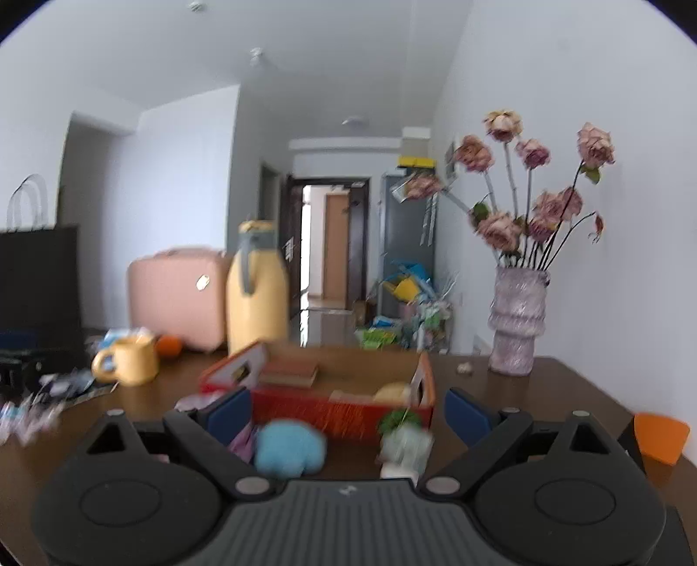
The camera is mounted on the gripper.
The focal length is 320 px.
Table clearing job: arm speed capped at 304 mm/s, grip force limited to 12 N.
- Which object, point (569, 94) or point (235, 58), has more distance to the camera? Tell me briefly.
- Ranking point (569, 94) and point (235, 58) by depth, the farther comes out as point (235, 58).
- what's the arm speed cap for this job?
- The arm speed is capped at 304 mm/s.
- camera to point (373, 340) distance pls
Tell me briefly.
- Seen from the camera, point (373, 340) lies at a depth of 2.87 meters.
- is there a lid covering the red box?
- no
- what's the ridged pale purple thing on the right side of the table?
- a vase with flowers
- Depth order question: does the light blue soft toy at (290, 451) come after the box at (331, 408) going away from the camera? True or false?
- false
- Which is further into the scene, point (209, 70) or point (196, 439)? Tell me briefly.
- Seen from the camera, of point (209, 70) and point (196, 439) the further one is point (209, 70).
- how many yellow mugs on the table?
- one
